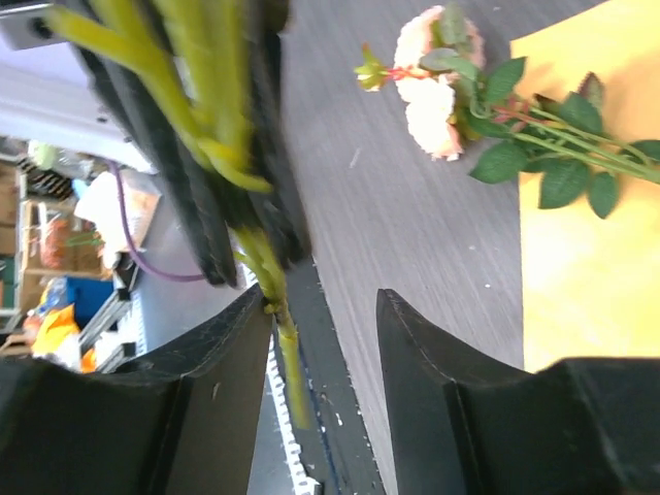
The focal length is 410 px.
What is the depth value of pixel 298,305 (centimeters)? Roughly 48 cm from the viewpoint.
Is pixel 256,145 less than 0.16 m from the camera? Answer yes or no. Yes.
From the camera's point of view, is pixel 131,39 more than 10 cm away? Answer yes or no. No.
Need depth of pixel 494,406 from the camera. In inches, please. It's 2 in away.
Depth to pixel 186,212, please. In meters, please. Roughly 0.08 m from the viewpoint.
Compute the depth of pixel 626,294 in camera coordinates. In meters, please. About 0.26 m.
